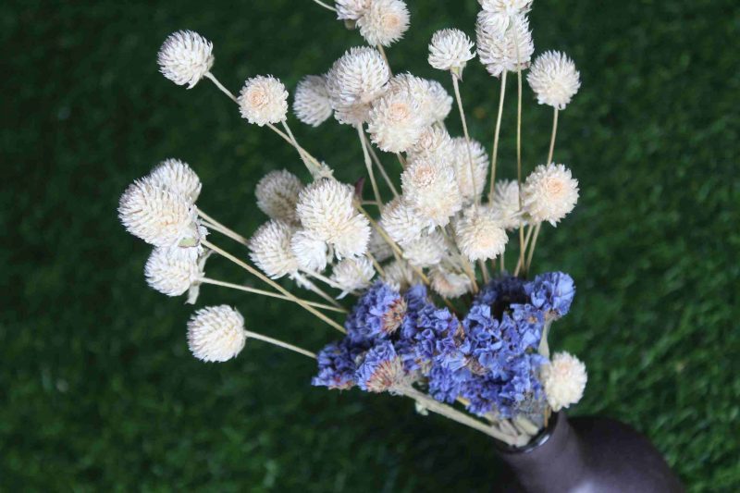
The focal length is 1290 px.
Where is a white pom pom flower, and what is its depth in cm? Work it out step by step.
Pixel: (158, 215)
Opposite edges: (121, 195), (200, 239)
Span in pixels = sqrt((200 - 121)^2 + (239 - 195)^2) = 90 px
True span: about 2.9 cm
Depth = focal length * true span / span in pixels = 1290 * 2.9 / 90 = 41.6 cm
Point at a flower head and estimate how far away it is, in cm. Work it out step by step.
Pixel: (216, 333)
Opposite edges: (188, 344), (243, 323)
Span in pixels = sqrt((243 - 188)^2 + (344 - 323)^2) = 59 px
True span: about 2.1 cm
Depth = focal length * true span / span in pixels = 1290 * 2.1 / 59 = 45.9 cm
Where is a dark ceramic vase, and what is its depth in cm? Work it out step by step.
Pixel: (588, 461)
Opposite edges: (499, 455), (666, 464)
Span in pixels = sqrt((666 - 499)^2 + (464 - 455)^2) = 167 px
True span: about 6.8 cm
Depth = focal length * true span / span in pixels = 1290 * 6.8 / 167 = 52.5 cm
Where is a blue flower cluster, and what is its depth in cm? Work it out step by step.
Pixel: (451, 342)
Opposite edges: (318, 357), (566, 313)
Span in pixels = sqrt((566 - 318)^2 + (357 - 313)^2) = 252 px
True span: about 8.9 cm
Depth = focal length * true span / span in pixels = 1290 * 8.9 / 252 = 45.6 cm
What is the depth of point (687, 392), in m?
0.70
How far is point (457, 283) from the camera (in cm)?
47.9
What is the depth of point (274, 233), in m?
0.45
